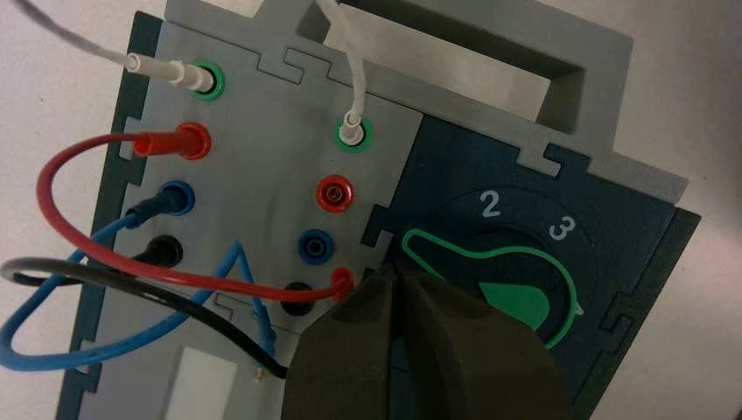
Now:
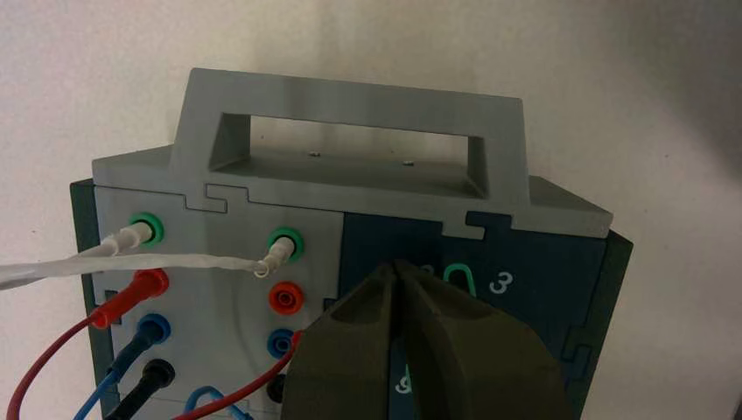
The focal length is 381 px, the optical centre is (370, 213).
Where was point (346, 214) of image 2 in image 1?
[425, 116]
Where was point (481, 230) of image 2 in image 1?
[557, 167]
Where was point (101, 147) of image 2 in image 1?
hidden
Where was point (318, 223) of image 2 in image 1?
[393, 119]
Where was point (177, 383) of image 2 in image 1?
[183, 267]
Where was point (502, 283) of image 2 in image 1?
[563, 228]
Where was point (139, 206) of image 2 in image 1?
[206, 52]
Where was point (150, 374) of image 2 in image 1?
[156, 248]
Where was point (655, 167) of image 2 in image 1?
[693, 186]
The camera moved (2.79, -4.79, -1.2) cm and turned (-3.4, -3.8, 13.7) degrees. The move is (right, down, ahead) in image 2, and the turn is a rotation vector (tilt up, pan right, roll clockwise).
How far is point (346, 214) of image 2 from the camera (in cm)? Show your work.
Same point in image 1: (425, 116)
Lens distortion: small
With the camera's turn undone = (425, 116) rotated by (3.4, 3.8, -13.7) degrees = (424, 77)
Parallax in y = 77 - 214 = -137 px
Pixels from centre = 77 - 213 = -136 px
Depth = (focal length * move down - pixels from centre * move ahead) / parallax = (381 * (-4.79) - (-136) * (-1.2)) / (-137) = (-1824.99 - 163.2) / (-137) = -1988.19 / (-137) = 14.5 cm
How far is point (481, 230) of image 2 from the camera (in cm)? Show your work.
Same point in image 1: (557, 167)
Lens distortion: small
With the camera's turn undone = (557, 167) rotated by (3.4, 3.8, -13.7) degrees = (572, 94)
Parallax in y = 94 - 230 = -136 px
Pixels from centre = 94 - 213 = -119 px
Depth = (focal length * move down - pixels from centre * move ahead) / parallax = (381 * (-4.79) - (-119) * (-1.2)) / (-136) = (-1824.99 - 142.8) / (-136) = -1967.79 / (-136) = 14.5 cm
